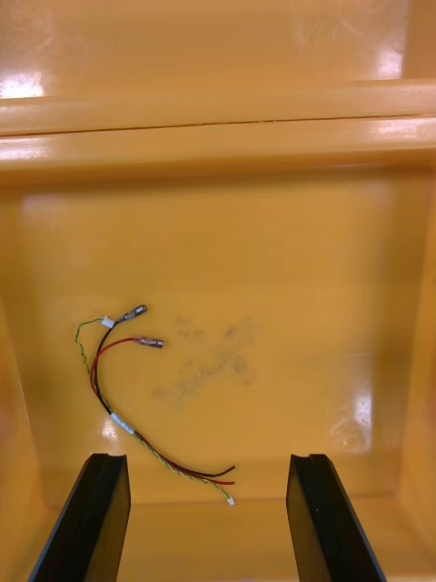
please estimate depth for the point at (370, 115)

16.6 cm.

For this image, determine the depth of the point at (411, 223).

24.3 cm.

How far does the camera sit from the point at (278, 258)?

24.9 cm.

